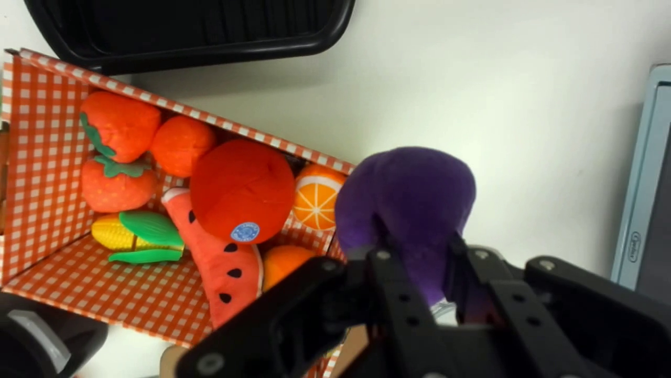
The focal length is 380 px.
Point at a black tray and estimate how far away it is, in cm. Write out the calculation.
Position in the image: (117, 37)
Opposite edges: (44, 37), (339, 37)
Size in pixels = 339 - 44 = 295 px
True size ≈ 22.4 cm
Depth = focal length × true size / size in pixels = 380 × 22.4 / 295 = 28.9 cm
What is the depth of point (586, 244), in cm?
36.5
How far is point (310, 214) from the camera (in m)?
0.312
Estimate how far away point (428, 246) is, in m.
0.139
